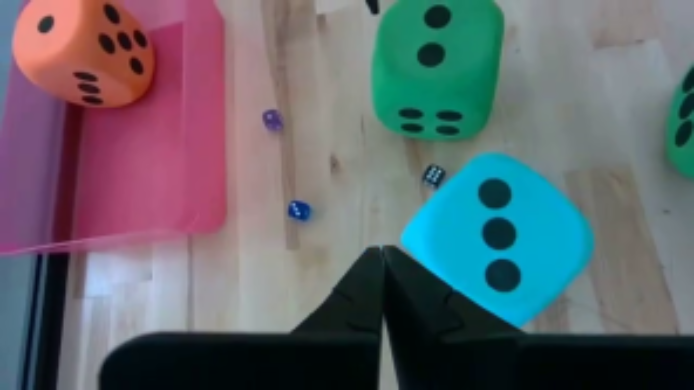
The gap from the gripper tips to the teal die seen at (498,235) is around 3.9 inches.
